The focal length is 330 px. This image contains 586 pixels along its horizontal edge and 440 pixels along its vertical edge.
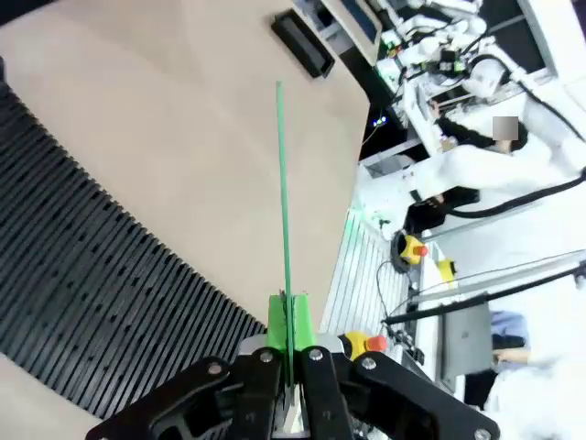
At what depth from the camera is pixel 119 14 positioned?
0.355 m

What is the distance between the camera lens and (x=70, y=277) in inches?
8.98

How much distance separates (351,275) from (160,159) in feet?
2.083

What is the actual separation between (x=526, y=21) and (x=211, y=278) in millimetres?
5260

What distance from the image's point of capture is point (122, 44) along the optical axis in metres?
0.350

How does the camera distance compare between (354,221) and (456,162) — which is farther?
(354,221)

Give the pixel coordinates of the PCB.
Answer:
(285, 230)

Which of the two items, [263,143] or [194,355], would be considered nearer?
[194,355]

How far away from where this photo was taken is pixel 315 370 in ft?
0.327

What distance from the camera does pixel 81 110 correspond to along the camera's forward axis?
290 mm

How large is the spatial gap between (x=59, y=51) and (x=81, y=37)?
0.042 m

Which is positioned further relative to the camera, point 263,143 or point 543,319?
point 543,319

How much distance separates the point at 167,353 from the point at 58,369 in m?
0.103

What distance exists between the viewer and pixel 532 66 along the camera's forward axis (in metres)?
3.586

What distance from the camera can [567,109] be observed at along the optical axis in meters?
3.052

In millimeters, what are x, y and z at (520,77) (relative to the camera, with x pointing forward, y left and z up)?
(775, -699, 452)

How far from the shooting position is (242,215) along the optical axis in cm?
43.3

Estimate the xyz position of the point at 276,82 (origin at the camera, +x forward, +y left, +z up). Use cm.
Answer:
(60.4, 3.2, 27.7)
